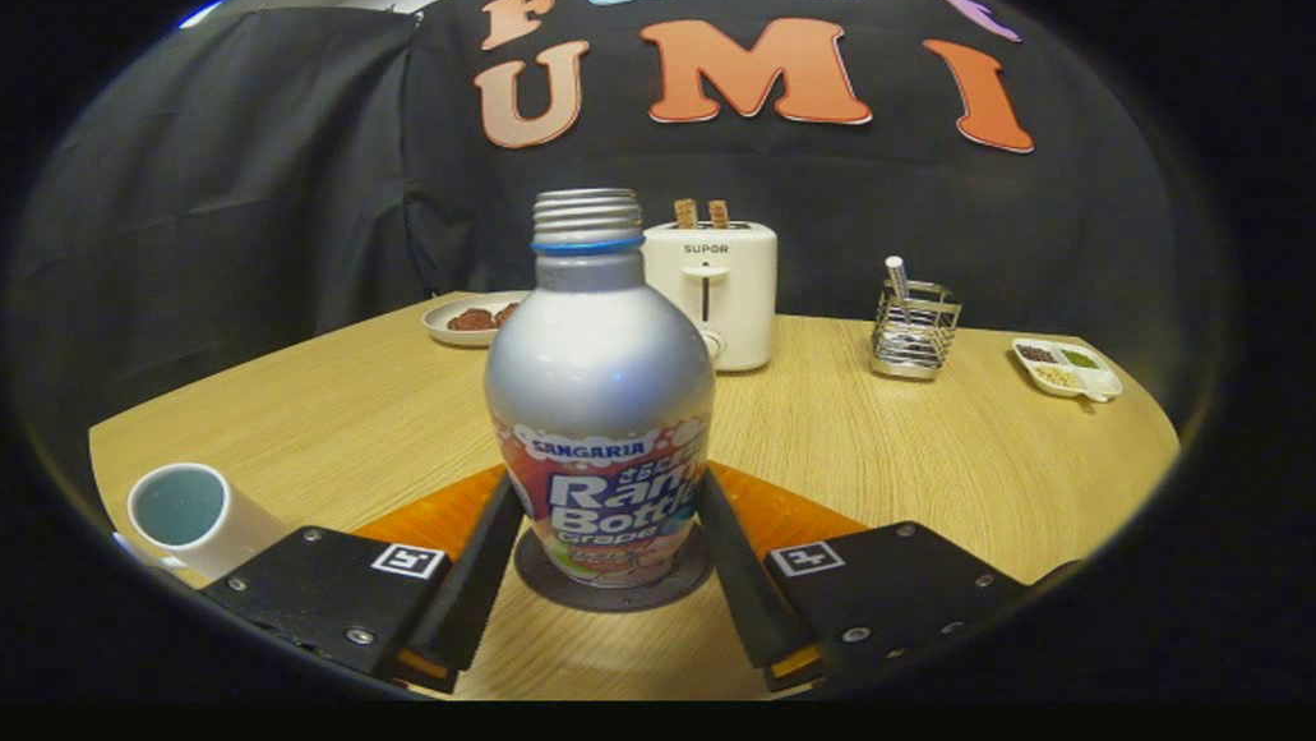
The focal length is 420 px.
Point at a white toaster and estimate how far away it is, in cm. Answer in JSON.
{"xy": [721, 290], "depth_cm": 37.0}
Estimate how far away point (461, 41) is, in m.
0.667
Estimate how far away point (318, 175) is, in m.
0.634
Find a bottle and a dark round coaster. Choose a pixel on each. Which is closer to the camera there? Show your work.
Bottle: pixel (598, 413), depth ≈ 9.5 cm
Dark round coaster: pixel (613, 589), depth ≈ 14.3 cm
Compare the depths: 9.5 < 14.3
Closer to the camera: bottle
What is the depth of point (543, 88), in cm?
66.2
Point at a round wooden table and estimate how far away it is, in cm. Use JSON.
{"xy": [919, 452], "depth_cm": 21.4}
